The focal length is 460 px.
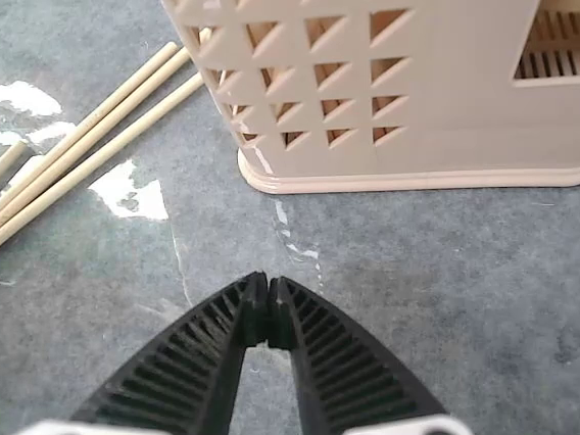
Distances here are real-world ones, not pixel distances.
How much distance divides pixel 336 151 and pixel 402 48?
0.052 metres

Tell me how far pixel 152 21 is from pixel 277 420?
0.214 m

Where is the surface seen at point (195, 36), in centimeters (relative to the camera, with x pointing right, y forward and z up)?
(-2.5, 12.2, 4.8)

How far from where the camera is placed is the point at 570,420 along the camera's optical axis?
0.139 m

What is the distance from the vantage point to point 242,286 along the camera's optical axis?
132 millimetres

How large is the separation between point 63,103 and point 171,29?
0.068m

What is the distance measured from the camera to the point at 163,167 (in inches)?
8.24

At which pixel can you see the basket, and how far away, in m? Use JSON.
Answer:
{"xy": [429, 90], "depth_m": 0.131}

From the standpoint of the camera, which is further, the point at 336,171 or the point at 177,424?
the point at 336,171

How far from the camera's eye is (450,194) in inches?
7.04

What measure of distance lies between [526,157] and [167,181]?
5.71 inches

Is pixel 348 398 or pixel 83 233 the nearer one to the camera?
pixel 348 398

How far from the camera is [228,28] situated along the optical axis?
4.57 inches

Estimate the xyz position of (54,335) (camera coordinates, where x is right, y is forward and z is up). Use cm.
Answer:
(-9.1, 18.2, -4.6)

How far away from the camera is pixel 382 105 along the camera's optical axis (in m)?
0.141

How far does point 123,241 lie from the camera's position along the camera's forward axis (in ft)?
0.642

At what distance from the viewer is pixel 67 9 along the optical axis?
275mm
